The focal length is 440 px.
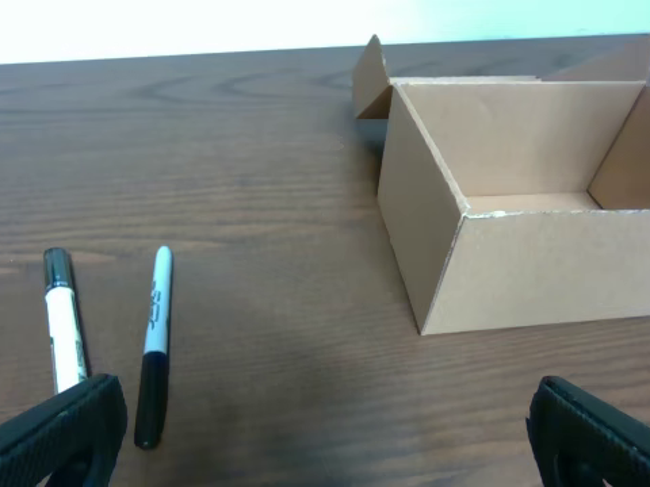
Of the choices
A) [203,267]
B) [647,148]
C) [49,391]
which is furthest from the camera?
[647,148]

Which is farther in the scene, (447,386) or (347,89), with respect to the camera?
(347,89)

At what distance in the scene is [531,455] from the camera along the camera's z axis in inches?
8.73

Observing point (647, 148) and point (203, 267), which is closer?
point (203, 267)

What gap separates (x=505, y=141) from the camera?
1.119 ft

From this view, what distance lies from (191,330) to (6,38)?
47.4 cm

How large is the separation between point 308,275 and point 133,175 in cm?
18.6

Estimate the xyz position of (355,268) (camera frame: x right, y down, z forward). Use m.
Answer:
(0.021, 0.018, 0.308)

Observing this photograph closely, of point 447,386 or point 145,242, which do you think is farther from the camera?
point 145,242

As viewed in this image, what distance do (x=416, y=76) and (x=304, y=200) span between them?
28.4cm

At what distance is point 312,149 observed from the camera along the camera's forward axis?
413 millimetres

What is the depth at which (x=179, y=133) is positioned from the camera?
16.70 inches

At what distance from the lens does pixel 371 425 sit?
0.753ft

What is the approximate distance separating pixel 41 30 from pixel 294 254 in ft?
1.456

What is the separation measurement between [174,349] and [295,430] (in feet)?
0.283

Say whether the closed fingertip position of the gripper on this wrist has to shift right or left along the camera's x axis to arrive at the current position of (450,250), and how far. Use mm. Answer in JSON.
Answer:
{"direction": "right", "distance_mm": 64}

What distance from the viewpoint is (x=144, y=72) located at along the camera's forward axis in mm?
515

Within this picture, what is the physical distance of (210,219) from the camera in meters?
0.337

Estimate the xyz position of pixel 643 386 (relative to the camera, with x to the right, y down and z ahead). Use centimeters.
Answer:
(18.4, 8.3, 25.2)

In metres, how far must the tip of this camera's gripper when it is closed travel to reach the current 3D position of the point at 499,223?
0.150

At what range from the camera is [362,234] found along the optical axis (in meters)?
0.333

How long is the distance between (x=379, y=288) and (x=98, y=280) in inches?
7.37

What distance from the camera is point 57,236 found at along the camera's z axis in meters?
0.317

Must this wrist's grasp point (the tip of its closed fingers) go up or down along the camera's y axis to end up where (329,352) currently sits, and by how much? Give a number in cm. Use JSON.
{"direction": "down", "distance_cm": 3.0}

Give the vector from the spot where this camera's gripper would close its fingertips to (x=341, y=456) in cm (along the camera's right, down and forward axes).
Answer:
(1.0, 7.2, 12.2)

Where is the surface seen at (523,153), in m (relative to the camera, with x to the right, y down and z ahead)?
(0.160, -0.073, 0.354)

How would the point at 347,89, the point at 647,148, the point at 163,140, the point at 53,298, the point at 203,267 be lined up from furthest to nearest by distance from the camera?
the point at 347,89
the point at 163,140
the point at 647,148
the point at 203,267
the point at 53,298
